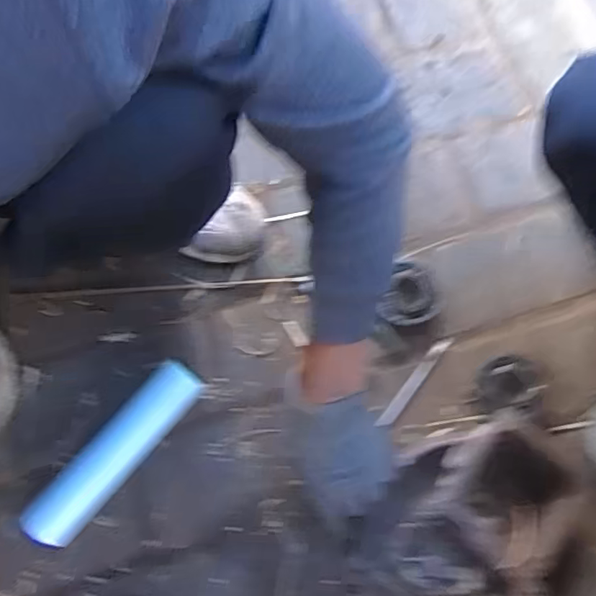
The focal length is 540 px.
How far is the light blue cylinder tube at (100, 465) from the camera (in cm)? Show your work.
Edges: (193, 372), (34, 541)
Physical size ≈ 25.5 cm
Size in the image = √((193 - 34)² + (541 - 372)²) = 232 px
Depth = focal length × physical size / size in the image = 540 × 25.5 / 232 = 59.4 cm
